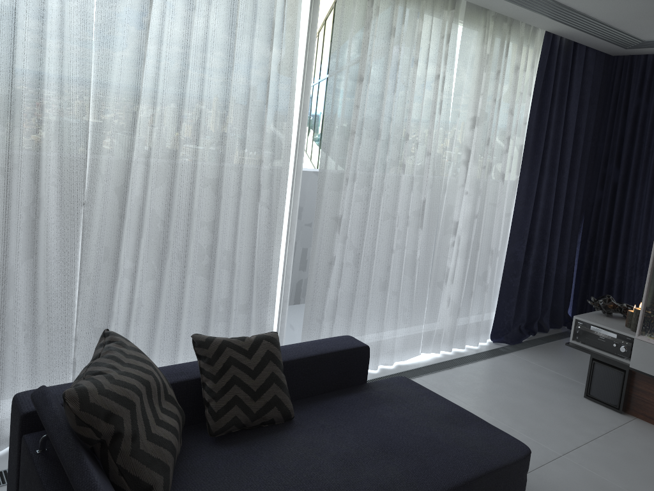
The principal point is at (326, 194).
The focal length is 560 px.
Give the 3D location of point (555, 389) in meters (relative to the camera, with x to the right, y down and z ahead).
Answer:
(1.57, 1.33, 3.88)

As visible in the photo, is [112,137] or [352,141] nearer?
[112,137]

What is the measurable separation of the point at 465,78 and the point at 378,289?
161cm

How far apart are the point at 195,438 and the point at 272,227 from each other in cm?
129

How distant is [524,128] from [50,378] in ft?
12.1

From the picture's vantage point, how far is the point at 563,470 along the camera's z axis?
2.87 m

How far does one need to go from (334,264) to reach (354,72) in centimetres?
116

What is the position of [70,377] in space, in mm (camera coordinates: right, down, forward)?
(-1208, 858, 2658)

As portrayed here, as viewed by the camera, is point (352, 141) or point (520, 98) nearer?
point (352, 141)

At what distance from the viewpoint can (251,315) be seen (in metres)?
3.20

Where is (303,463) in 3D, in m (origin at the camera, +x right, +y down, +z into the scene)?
(-0.09, 0.99, 2.09)

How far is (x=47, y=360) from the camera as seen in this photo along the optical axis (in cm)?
259

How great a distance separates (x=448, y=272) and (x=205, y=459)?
98.2 inches

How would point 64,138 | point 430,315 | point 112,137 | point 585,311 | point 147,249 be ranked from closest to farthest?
point 64,138 → point 112,137 → point 147,249 → point 430,315 → point 585,311

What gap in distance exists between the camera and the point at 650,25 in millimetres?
3926

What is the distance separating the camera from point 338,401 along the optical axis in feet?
8.69

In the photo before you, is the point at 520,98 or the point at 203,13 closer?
the point at 203,13

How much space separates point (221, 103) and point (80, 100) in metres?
0.68

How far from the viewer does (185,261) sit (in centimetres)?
292

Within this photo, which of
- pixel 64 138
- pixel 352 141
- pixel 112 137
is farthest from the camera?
pixel 352 141

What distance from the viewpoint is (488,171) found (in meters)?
4.32

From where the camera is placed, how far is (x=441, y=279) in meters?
4.15

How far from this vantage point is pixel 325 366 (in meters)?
2.76
